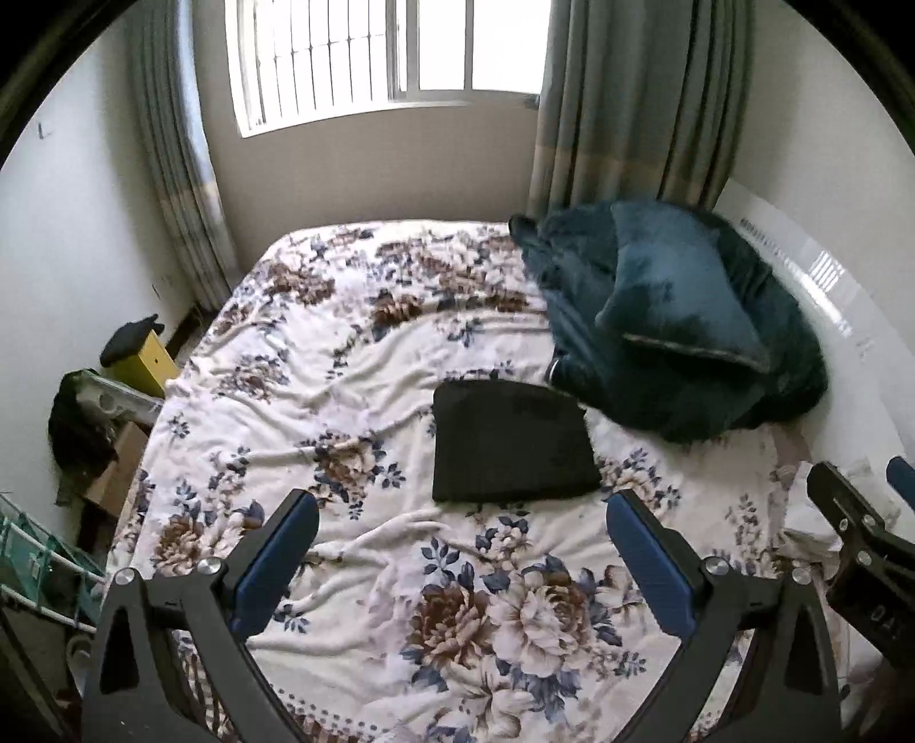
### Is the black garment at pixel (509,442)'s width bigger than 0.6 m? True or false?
False

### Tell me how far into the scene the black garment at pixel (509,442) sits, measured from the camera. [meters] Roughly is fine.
0.67 m

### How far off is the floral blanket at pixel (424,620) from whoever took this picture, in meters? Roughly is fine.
0.47 m

